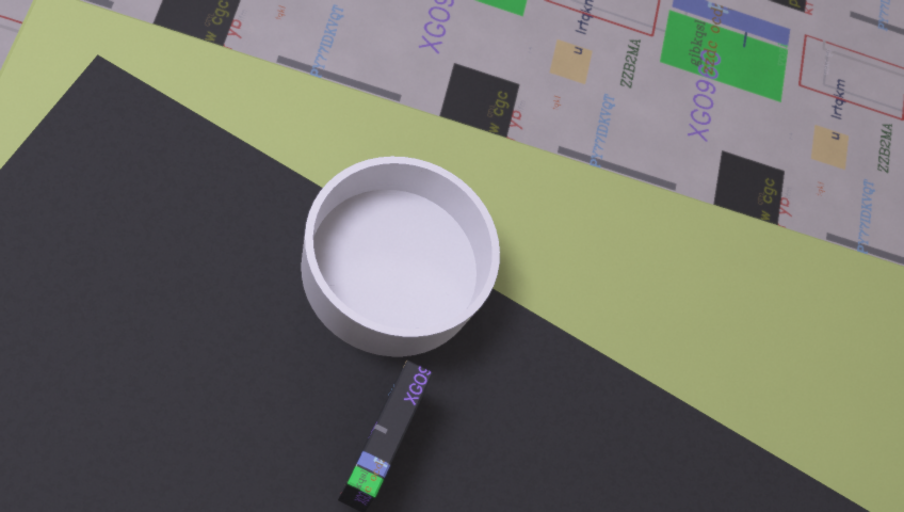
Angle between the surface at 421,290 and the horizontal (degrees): 0°
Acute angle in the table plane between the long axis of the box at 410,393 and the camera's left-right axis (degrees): 67°
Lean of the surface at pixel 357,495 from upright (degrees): 0°
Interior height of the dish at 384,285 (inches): 0.9 inches
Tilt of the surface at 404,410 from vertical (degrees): 90°
